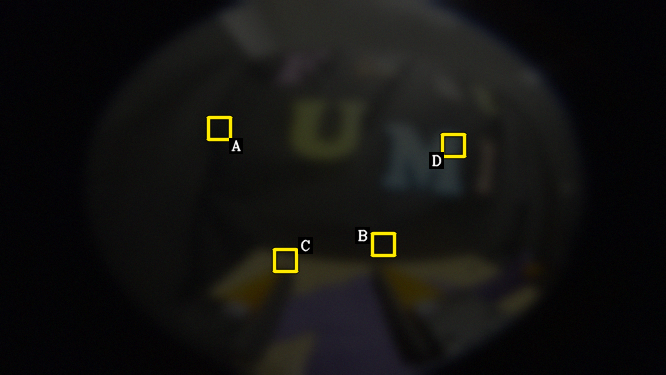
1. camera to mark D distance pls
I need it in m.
0.308 m
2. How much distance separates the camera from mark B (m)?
0.343 m
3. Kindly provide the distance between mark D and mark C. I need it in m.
0.505 m
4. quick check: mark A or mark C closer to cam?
mark C
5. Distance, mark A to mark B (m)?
0.590 m
